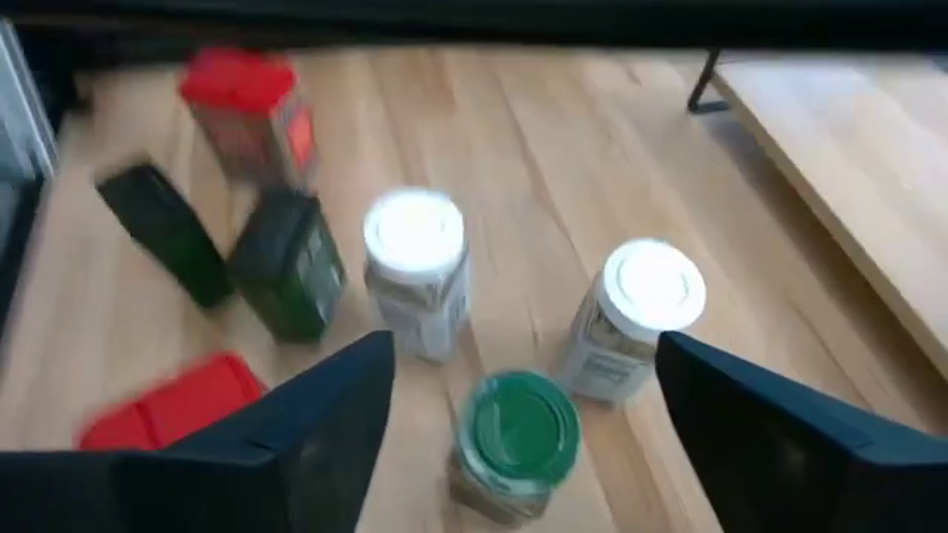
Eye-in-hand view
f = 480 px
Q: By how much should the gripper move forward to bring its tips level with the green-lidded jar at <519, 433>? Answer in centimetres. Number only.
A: 4.2
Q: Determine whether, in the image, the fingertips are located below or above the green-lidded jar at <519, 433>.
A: above
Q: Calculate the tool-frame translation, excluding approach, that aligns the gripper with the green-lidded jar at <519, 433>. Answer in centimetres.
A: 0.3 to the right, 5.8 down
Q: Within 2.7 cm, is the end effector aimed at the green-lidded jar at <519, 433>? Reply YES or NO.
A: NO
